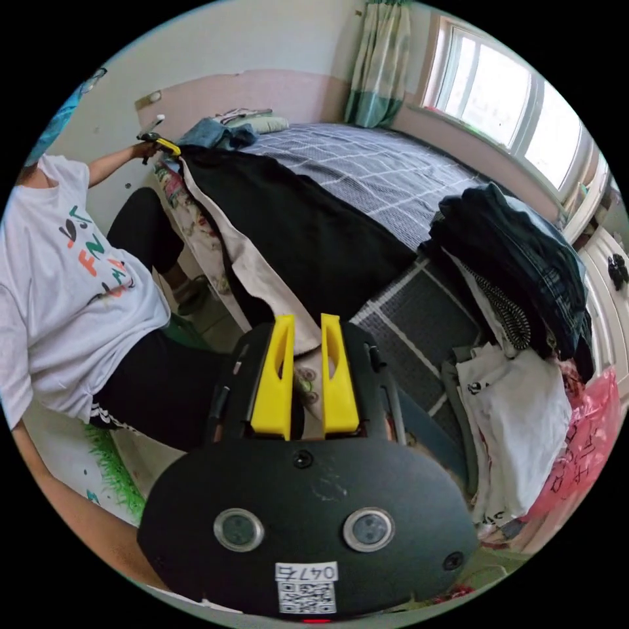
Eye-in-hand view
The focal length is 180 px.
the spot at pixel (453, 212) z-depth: 23.2cm.
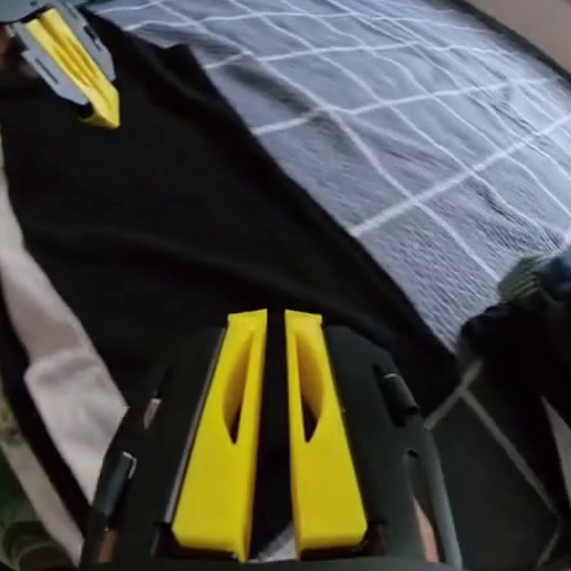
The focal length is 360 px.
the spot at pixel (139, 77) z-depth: 46.5cm.
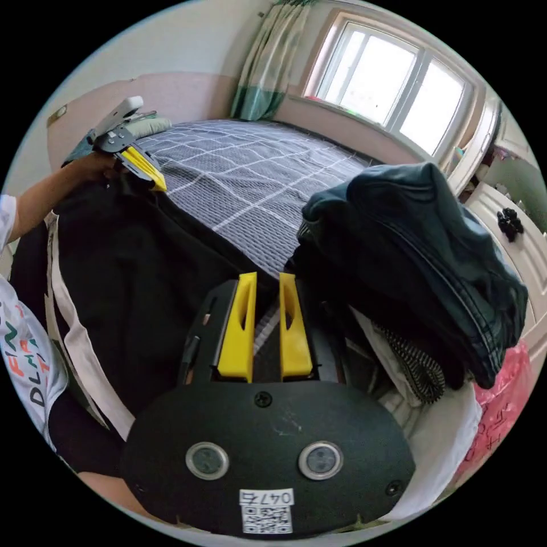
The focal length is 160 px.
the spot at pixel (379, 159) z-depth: 117.9cm.
